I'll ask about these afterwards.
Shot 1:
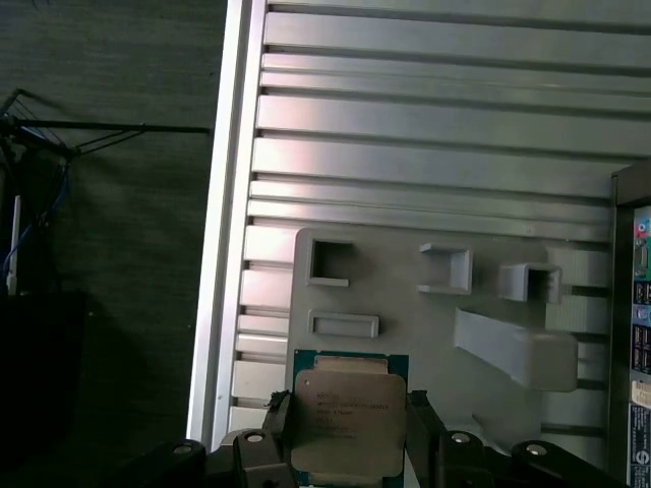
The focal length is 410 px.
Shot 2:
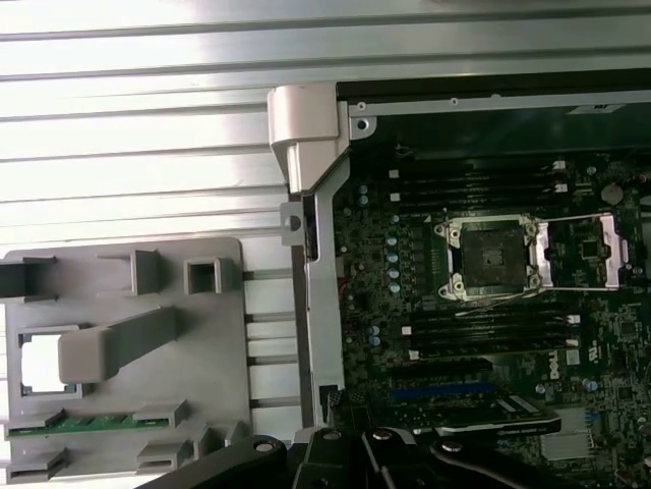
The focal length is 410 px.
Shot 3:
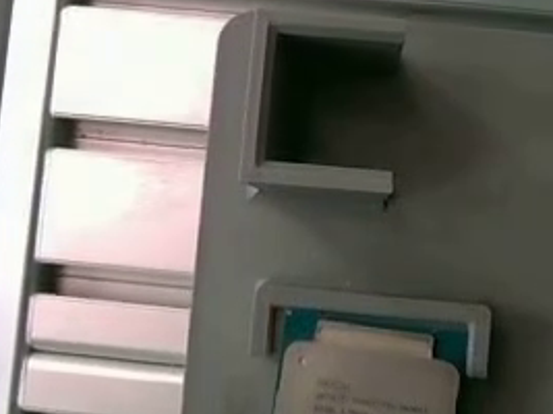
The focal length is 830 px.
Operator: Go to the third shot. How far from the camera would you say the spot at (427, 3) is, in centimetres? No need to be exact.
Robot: 22 cm
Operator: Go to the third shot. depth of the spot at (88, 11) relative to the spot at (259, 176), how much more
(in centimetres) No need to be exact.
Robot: 5 cm
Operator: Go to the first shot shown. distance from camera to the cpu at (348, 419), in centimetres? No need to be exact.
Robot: 15 cm
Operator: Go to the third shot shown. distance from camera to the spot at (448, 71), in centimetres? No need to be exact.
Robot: 21 cm
